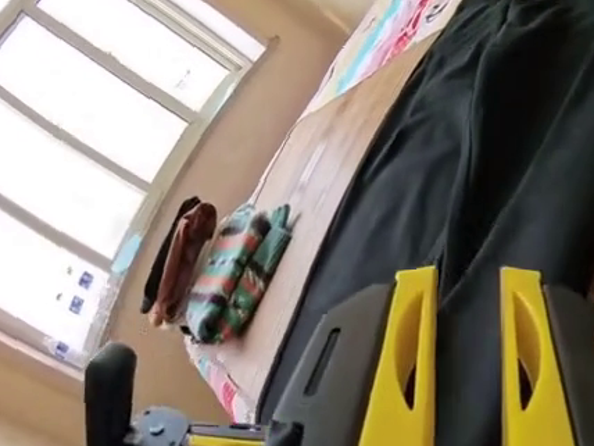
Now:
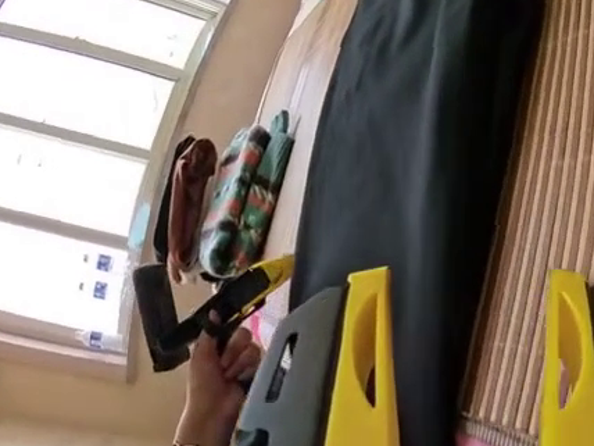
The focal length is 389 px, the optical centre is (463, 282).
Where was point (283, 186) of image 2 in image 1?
[275, 278]
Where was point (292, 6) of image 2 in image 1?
[310, 87]
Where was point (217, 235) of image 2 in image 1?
[207, 306]
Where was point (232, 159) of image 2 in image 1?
[231, 231]
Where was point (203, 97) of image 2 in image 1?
[212, 149]
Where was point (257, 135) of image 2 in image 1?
[258, 222]
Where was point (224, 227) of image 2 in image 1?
[215, 300]
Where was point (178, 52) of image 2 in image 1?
[197, 95]
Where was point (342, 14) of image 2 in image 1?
[355, 129]
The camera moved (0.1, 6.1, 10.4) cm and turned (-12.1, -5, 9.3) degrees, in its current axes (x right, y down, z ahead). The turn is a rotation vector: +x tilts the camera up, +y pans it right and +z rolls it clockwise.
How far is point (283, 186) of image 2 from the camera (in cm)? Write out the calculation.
Match in image 1: (275, 278)
Lens distortion: too large to triangulate
Depth by eye ≈ 64.7 cm
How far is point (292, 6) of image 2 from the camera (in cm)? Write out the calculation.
Match in image 1: (310, 87)
Lens distortion: too large to triangulate
Depth by eye ≈ 150.6 cm
